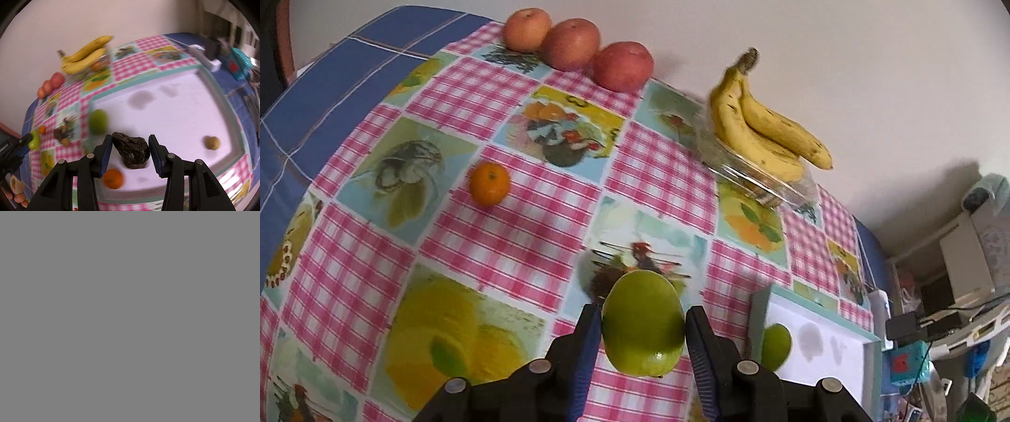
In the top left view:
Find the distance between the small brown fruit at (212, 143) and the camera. approx. 4.7 inches
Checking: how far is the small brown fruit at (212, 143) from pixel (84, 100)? approx. 12.6 inches
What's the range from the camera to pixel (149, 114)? approx. 7.7 inches
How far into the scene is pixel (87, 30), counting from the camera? approx. 11.2 inches
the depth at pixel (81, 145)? approx. 8.3 inches
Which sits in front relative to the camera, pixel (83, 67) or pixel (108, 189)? pixel (108, 189)
